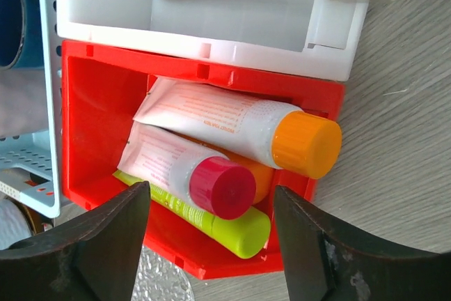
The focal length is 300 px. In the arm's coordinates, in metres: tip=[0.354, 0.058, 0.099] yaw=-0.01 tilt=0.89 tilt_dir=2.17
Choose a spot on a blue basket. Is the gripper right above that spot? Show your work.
Blue basket: at (30, 152)
Where the gripper would land: (209, 192)
Offset right in the picture ≈ -0.320 m
Offset up in the picture ≈ -0.020 m, after correcting for the viewing angle (in raw pixels, the point is above the landing spot)
Picture right, in the arm's axes = (cos(yaw), sin(yaw)) = (cos(-0.01), sin(-0.01)) = (1.000, -0.010)
Picture up, in the arm's axes = (-sin(yaw), cos(yaw)) = (0.010, 1.000)
Move = offset right × picture right + offset up × picture up = -0.320 × (1.000, -0.010) + (-0.020) × (0.010, 1.000) = (-0.320, -0.017) m
Target = tip + move = (0.354, 0.058) + (-0.320, -0.017) = (0.034, 0.041) m
Distance to move = √((-0.320)² + (-0.017)²) = 0.320 m
Lined up (within 0.02 m)? 0.320 ≥ 0.02, so no
